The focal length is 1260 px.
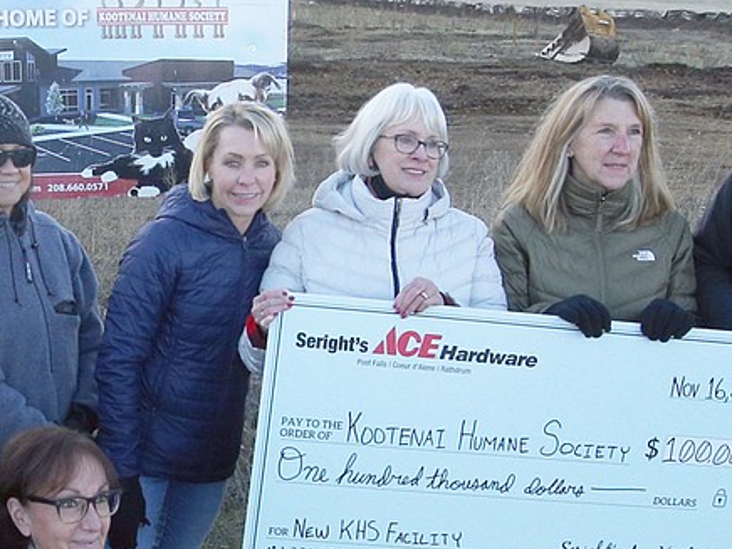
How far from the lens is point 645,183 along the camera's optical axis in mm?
3811

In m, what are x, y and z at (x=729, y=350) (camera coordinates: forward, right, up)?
(3.77, 1.07, -0.23)

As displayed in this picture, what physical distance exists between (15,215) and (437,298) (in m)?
1.23

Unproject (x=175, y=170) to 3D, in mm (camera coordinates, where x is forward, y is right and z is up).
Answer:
(7722, -1160, 619)

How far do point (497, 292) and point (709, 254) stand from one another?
29.4 inches

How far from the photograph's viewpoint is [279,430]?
12.0ft

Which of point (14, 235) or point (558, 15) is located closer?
point (14, 235)

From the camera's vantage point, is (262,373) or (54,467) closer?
(54,467)

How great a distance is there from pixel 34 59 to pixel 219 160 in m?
4.12

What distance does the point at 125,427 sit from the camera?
3641 millimetres

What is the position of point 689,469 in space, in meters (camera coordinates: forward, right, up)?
(3.89, 0.99, -0.60)

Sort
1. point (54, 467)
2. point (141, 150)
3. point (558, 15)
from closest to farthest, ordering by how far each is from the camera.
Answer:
point (54, 467) < point (141, 150) < point (558, 15)

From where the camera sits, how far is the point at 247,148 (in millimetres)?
3623

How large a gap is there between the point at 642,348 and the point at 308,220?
3.47 ft

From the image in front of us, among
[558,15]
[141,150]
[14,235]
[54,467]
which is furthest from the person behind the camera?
[558,15]

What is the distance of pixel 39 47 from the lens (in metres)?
7.38

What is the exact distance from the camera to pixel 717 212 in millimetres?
3975

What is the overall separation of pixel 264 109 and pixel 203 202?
317 mm

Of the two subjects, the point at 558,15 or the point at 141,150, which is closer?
the point at 141,150

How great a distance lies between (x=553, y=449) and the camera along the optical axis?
3.84m

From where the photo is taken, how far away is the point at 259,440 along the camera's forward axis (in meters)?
3.68

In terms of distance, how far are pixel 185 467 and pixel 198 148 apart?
0.95 meters

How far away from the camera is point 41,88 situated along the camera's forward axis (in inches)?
293
